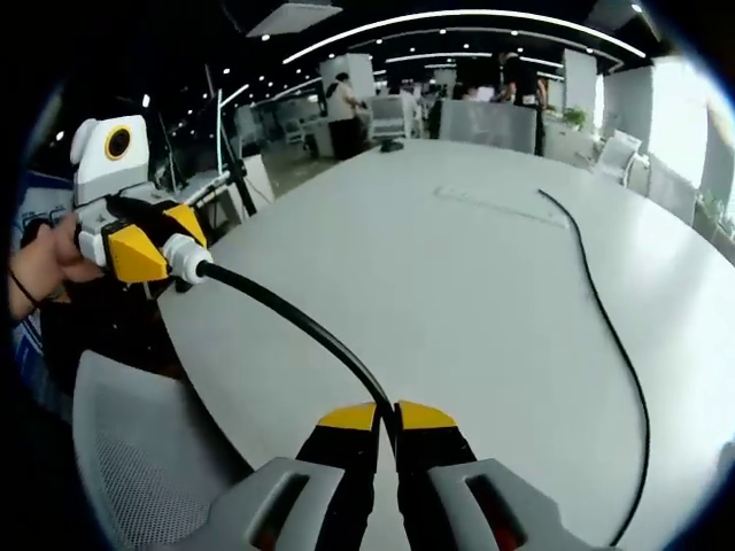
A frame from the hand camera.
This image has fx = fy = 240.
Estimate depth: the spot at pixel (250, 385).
~239 mm
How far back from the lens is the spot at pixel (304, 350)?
~267 mm
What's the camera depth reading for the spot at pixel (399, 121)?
~2246 mm
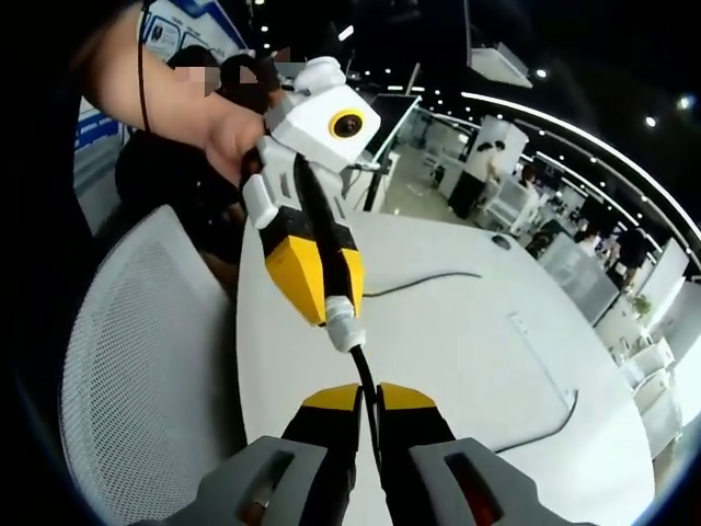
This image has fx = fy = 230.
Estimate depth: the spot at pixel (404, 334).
~369 mm
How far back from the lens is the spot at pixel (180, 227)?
~251 mm
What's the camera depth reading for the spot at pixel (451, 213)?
~3330 mm
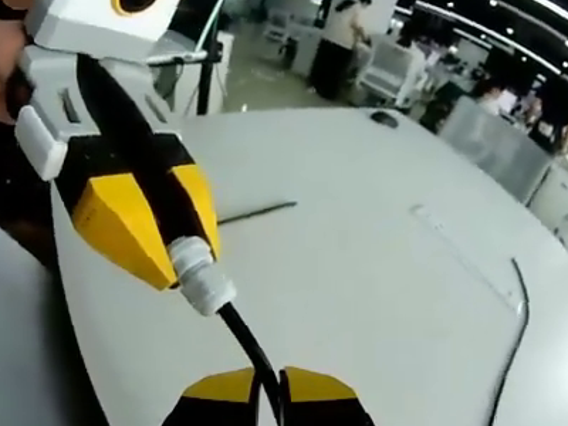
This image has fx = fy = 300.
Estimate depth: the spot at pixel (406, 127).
~1003 mm
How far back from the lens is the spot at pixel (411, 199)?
~589 mm
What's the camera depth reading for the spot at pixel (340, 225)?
~463 mm
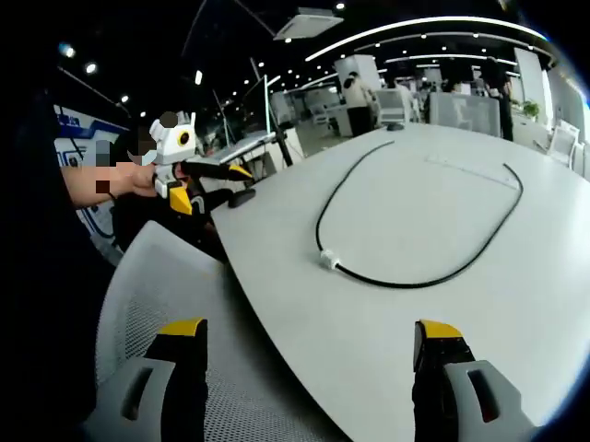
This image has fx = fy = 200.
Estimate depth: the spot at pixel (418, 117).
~2424 mm
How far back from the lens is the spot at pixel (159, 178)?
~240 mm
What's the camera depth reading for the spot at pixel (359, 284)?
~240 mm
